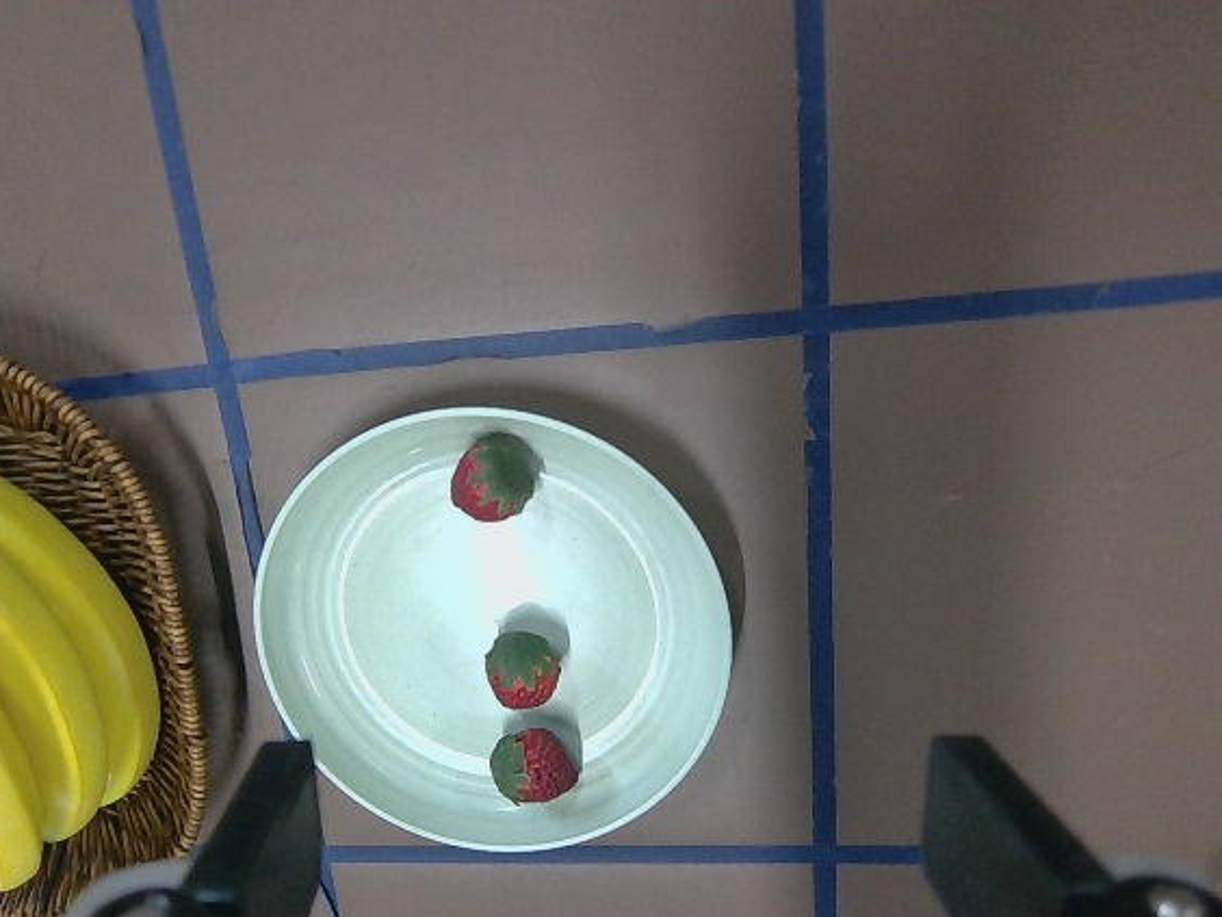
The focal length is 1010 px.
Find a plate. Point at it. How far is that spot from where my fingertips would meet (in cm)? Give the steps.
Where the fingertips would meet: pixel (618, 763), depth ≈ 15.9 cm
Plate: pixel (386, 590), depth ≈ 43.5 cm
Ahead = object depth - fingertip depth = 43.5 - 15.9 = 27.6 cm
Right of the fingertips ≈ -7.9 cm
Down from the fingertips ≈ -0.7 cm
Distance = √(ahead² + right² + down²) = √(27.6² + (-7.9)² + (-0.7)²) = 28.7 cm
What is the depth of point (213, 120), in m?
0.387
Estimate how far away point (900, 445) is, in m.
0.390
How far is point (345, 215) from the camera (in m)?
0.392
